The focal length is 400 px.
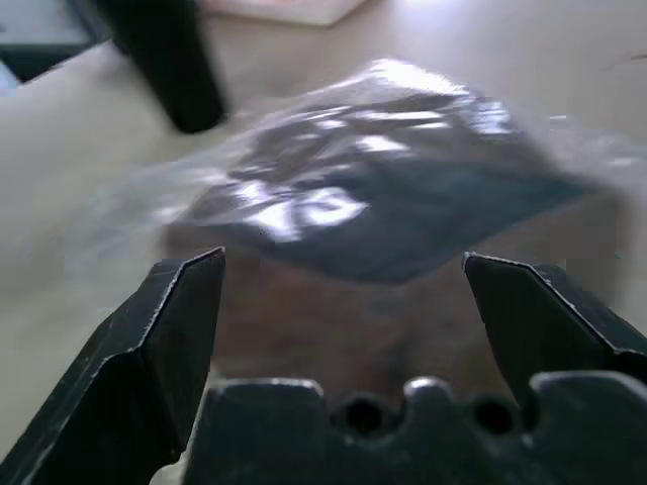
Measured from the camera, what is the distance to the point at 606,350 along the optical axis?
2.33 inches

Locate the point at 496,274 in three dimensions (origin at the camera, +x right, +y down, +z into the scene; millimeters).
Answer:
(40, 7, 90)

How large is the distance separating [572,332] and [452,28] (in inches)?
16.70

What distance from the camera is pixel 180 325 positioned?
0.07 meters

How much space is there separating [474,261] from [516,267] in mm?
20

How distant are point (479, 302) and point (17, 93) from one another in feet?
2.09

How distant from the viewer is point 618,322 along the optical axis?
6.3 cm

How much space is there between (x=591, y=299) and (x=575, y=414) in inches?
1.12

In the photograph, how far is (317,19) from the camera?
0.46 meters

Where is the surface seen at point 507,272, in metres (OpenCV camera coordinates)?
(0.040, 0.007, 0.085)

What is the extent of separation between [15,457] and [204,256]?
0.05 metres

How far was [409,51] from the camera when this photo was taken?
387 mm

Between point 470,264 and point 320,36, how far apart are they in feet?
1.40

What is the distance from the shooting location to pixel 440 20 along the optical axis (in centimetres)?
42.6

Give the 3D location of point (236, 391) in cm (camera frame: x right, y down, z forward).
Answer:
(-1.1, 2.0, 5.3)

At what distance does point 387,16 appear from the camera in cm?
45.9

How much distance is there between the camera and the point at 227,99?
0.39m

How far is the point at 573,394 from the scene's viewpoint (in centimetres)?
5.0
